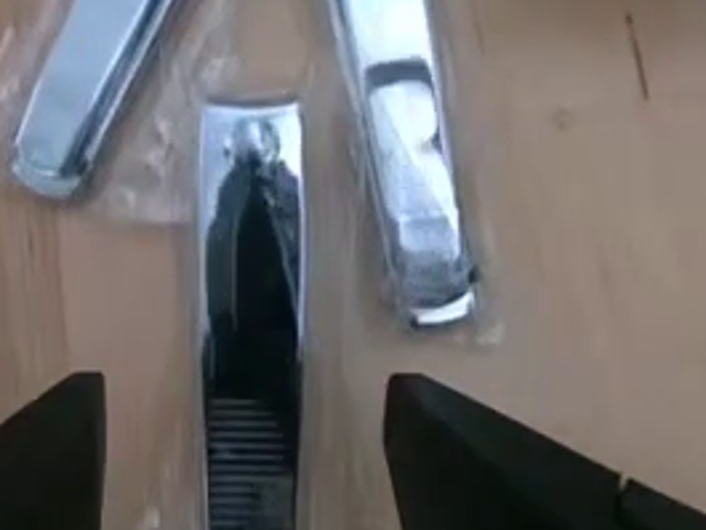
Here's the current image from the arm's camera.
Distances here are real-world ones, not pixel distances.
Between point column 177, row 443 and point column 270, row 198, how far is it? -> Straight line: 0.039 m.
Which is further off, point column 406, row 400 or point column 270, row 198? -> Point column 270, row 198, by depth.
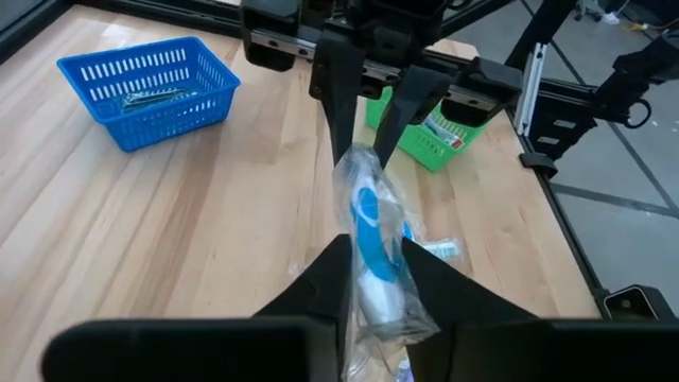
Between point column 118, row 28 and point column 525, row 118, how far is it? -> Straight line: 0.662 m.
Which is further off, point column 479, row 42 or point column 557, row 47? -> Point column 557, row 47, by depth.
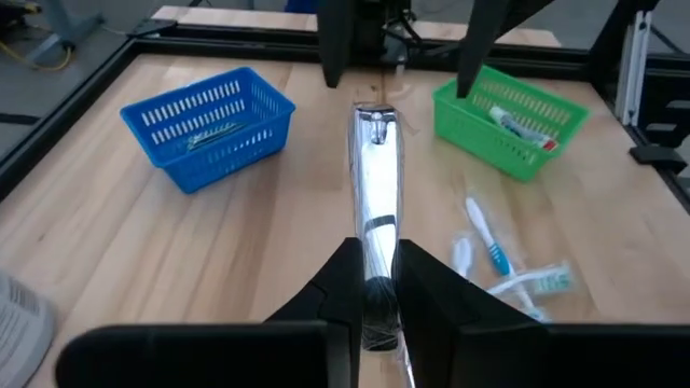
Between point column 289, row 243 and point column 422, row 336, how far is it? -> Straight line: 0.265 m.
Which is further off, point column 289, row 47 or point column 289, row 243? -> Point column 289, row 47, by depth.
